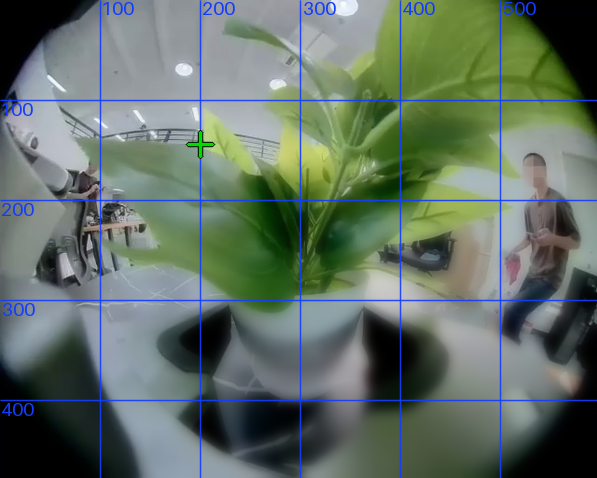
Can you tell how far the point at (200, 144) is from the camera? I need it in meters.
3.82
